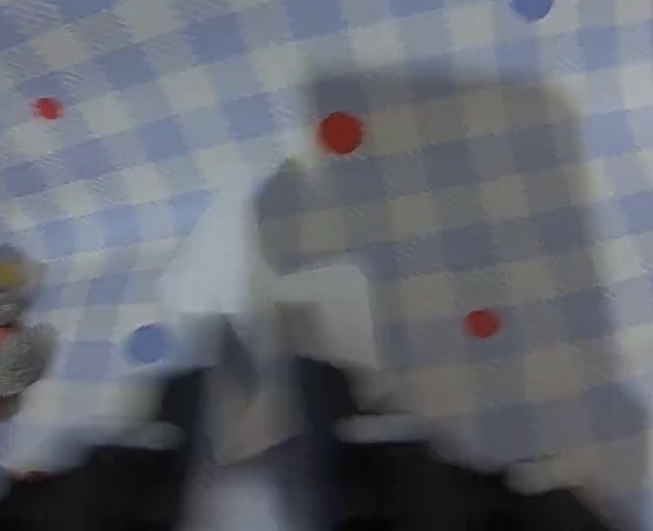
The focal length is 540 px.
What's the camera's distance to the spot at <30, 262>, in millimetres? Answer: 198 mm
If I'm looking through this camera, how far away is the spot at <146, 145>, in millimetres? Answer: 175 mm
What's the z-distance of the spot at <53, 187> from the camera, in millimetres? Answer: 184 mm
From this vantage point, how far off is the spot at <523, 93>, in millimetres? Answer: 166 mm
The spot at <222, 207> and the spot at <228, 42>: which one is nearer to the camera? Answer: The spot at <228, 42>
